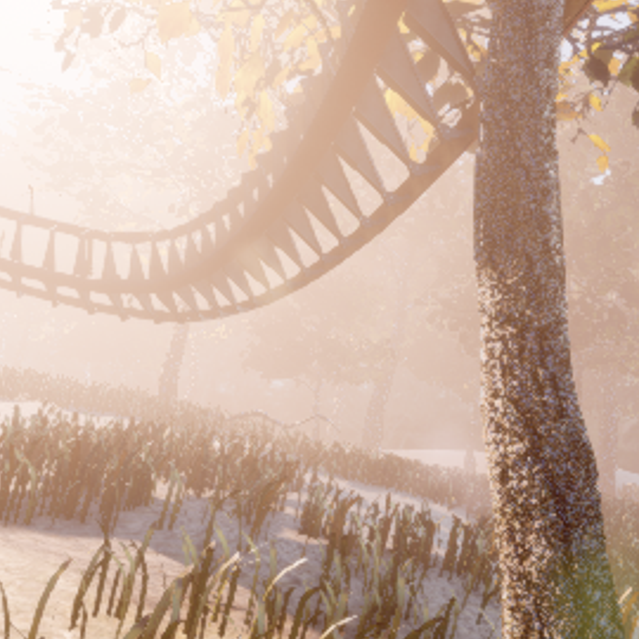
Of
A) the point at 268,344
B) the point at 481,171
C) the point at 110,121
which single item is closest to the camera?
the point at 481,171

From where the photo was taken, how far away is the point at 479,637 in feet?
33.1

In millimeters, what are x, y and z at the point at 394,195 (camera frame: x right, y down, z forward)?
(977, -1556, 9735)

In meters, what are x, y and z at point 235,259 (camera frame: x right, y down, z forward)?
(-1.68, -1.19, 15.66)

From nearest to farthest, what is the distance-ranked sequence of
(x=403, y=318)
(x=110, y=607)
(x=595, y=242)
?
(x=110, y=607) < (x=595, y=242) < (x=403, y=318)

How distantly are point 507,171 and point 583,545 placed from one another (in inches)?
95.3

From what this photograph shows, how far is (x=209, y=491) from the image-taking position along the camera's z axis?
17448 mm

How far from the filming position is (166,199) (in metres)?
71.4

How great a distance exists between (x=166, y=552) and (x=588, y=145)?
44.7 metres

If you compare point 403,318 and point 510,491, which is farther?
point 403,318

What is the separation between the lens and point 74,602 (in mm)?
7242

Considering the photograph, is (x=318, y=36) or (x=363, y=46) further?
(x=318, y=36)

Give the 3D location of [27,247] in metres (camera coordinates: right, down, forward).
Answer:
(-27.62, -6.62, 73.77)

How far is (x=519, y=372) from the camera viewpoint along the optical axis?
477 centimetres

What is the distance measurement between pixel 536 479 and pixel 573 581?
2.04 feet

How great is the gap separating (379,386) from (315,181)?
43.4 meters

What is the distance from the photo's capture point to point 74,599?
725cm

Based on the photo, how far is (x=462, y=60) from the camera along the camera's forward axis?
23.3 ft

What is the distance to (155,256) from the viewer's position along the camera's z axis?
1855cm

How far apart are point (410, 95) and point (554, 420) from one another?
4459 millimetres

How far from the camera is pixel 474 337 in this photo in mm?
48452

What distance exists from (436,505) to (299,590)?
18395 mm

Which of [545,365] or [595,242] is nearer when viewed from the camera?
[545,365]
